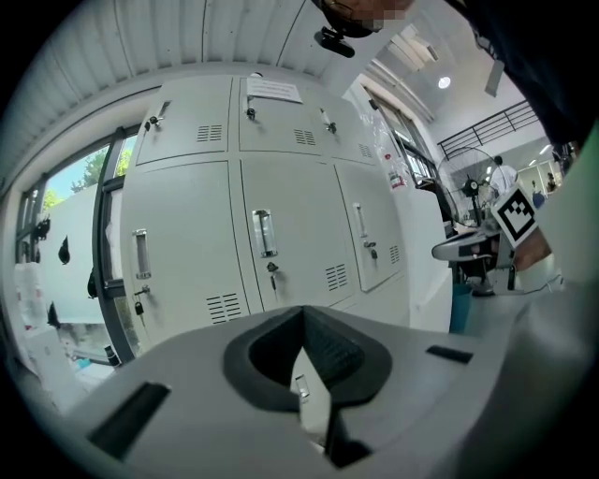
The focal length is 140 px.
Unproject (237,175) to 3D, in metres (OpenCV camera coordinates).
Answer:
(-0.151, -0.154, 0.307)

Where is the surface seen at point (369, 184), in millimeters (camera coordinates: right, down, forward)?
(257, -203, 475)

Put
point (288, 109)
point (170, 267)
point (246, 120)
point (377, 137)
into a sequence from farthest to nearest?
point (377, 137)
point (288, 109)
point (246, 120)
point (170, 267)

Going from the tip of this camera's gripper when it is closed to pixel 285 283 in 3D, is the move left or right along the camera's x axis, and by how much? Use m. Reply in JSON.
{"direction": "left", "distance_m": 0.041}

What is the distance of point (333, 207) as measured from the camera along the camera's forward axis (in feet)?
1.300

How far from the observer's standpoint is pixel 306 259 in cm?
34.4

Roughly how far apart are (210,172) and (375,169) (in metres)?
0.591

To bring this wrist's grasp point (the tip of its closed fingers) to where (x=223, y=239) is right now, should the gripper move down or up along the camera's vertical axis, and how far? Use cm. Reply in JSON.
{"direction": "up", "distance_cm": 5.4}

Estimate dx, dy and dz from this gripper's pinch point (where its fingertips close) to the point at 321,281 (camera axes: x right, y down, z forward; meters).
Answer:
(0.047, 0.055, 0.242)

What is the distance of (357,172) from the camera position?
0.461 meters

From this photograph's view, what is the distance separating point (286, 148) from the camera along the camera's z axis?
1.210 feet

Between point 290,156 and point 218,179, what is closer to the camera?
point 218,179

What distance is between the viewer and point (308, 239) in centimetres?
35.2

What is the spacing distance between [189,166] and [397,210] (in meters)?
0.734

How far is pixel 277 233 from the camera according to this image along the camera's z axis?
1.068ft

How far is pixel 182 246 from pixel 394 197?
2.451 ft

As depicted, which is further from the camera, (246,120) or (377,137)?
(377,137)

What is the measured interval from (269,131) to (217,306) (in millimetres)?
482

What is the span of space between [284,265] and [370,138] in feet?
2.275

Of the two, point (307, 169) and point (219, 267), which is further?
point (307, 169)

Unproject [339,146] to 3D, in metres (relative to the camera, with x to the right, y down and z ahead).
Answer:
(0.143, -0.340, 0.452)

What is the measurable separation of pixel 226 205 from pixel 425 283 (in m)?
0.794

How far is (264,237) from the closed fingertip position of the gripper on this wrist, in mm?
228

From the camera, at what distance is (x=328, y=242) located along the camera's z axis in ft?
1.229

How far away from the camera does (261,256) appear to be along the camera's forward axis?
1.000ft

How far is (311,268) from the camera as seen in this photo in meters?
0.346

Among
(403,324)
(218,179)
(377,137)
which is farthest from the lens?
(377,137)
